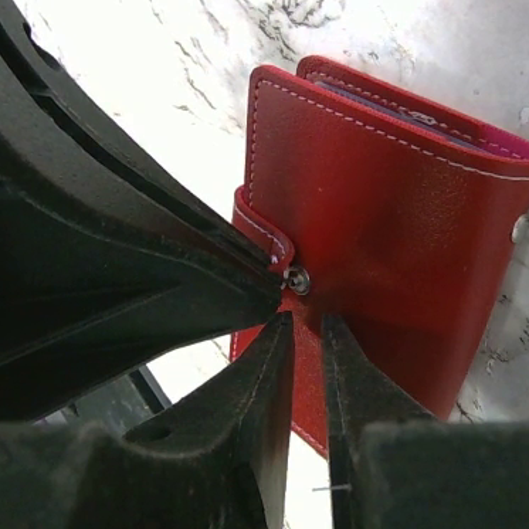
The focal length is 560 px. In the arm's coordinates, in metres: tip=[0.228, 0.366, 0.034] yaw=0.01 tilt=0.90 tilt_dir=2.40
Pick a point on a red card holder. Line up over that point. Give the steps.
Red card holder: at (380, 192)
Going straight down, the gripper lands at: (316, 323)
Offset right in the image ≈ 0.022 m
Offset up in the image ≈ 0.039 m
Image right, in the arm's axes = (cos(yaw), sin(yaw)) = (cos(0.01), sin(0.01)) = (1.000, 0.010)
Image up, in the arm's axes = (-sin(yaw), cos(yaw)) = (-0.010, 1.000)
Move = offset right × image right + offset up × image up = 0.022 × (1.000, 0.010) + 0.039 × (-0.010, 1.000) = (0.022, 0.039) m
Target = tip + move = (0.228, 0.366) + (0.022, 0.039) = (0.250, 0.405) m
Length of the move = √(0.022² + 0.039²) = 0.045 m
Lined up already (within 0.02 m)? 0.045 ≥ 0.02, so no
